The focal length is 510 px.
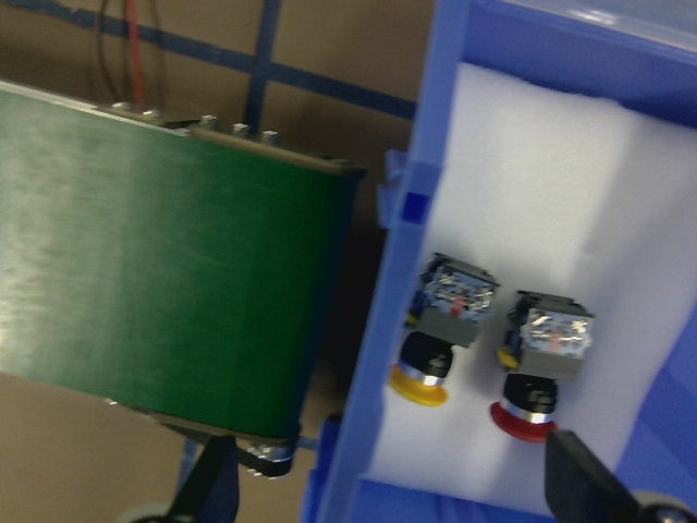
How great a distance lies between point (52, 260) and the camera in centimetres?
25.4

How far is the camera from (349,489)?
0.207m

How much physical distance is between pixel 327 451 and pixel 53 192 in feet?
0.674

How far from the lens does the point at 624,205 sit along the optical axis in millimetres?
276

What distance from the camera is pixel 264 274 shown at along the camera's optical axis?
25.0cm

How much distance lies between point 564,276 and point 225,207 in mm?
192

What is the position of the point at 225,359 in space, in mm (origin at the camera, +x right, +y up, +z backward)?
(-65, -51, -264)

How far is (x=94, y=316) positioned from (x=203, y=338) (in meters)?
0.057

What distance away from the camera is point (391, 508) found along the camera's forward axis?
31.8cm

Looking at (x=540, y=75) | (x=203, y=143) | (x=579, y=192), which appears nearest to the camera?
(x=203, y=143)

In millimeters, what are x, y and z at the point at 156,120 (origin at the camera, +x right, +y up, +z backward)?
(-90, 66, -236)

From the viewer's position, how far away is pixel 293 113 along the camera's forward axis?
295 mm

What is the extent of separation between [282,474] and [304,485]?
9.3 centimetres

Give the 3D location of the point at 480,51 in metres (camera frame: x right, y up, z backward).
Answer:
(0.063, 0.101, -0.244)

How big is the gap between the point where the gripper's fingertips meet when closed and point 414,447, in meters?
0.179

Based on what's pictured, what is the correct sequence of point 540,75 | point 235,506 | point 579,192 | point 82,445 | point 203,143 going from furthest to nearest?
point 82,445 > point 579,192 > point 540,75 > point 203,143 > point 235,506

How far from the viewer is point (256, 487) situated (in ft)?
1.234

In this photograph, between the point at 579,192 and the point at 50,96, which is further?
the point at 579,192

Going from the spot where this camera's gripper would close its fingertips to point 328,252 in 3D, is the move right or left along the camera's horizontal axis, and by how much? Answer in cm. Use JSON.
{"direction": "left", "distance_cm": 2.3}

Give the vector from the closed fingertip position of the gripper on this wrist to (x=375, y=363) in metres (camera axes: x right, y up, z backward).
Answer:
(-0.003, 0.020, -0.027)

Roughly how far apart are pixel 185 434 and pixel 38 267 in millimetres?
119

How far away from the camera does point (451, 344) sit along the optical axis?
28.0 centimetres

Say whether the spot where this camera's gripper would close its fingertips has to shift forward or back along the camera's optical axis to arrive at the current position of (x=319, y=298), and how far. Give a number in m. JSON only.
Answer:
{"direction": "forward", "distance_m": 0.096}

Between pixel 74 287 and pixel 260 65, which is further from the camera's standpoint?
pixel 260 65

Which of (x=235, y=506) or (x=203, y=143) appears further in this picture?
(x=203, y=143)

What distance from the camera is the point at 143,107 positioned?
0.976 feet

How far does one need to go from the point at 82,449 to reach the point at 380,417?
288 millimetres
